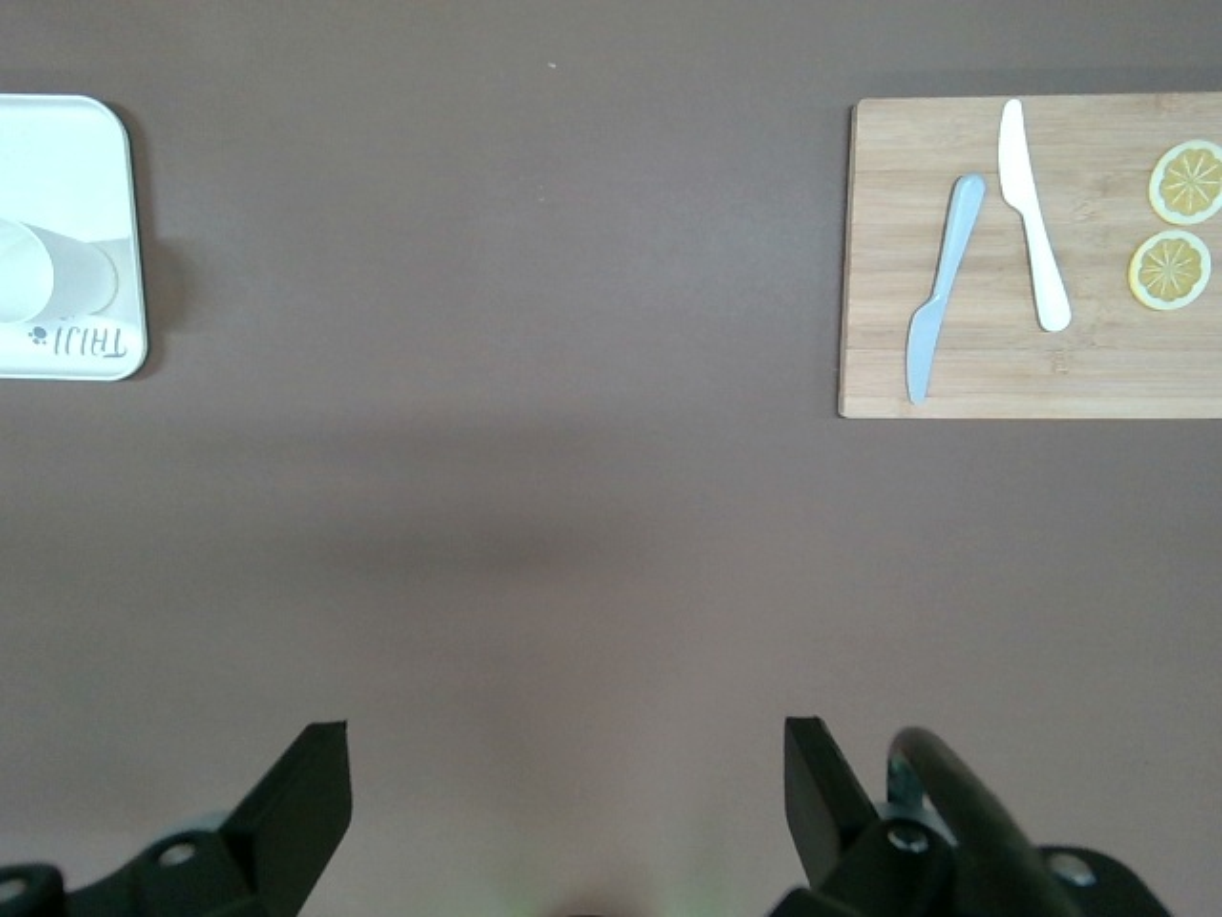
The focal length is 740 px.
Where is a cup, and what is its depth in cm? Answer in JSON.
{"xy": [58, 276], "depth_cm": 55.9}
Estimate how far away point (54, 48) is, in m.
0.57
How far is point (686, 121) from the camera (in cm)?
56.3
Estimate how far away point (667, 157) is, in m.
0.57
